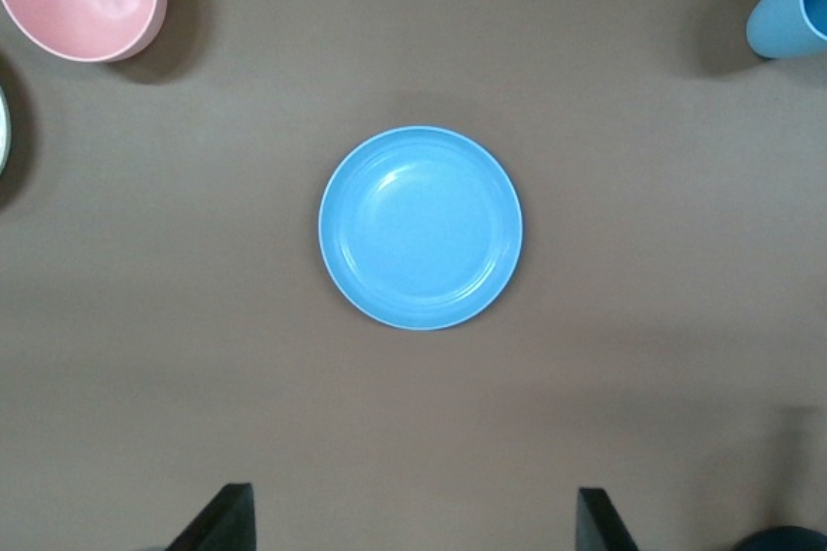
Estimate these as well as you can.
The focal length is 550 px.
- forward reach from the jaw tips to the blue plate seen at <419, 227>: 40.1 cm.
- required lateral move for the blue plate seen at <419, 227>: Left.
